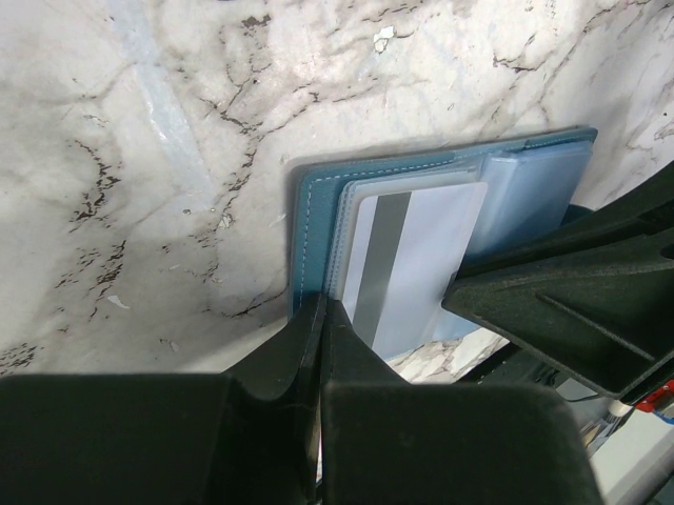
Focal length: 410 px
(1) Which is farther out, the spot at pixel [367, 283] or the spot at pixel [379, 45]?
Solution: The spot at pixel [367, 283].
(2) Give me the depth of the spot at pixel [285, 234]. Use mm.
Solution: About 131 mm.
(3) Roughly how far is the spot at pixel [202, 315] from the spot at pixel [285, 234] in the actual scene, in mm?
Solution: About 36 mm.
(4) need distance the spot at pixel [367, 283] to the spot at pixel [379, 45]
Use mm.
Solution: About 78 mm.
